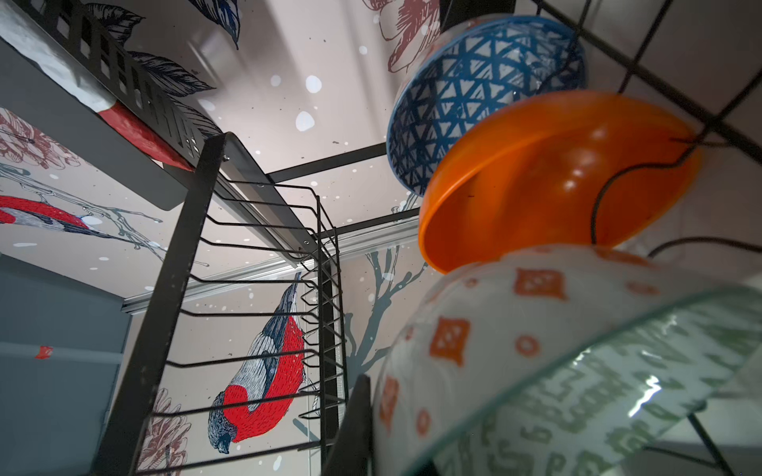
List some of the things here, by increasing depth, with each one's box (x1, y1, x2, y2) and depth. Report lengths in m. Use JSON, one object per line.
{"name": "blue patterned bowl", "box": [387, 15, 587, 196], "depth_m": 0.157}
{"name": "black metal dish rack", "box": [13, 0, 762, 475], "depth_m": 0.178}

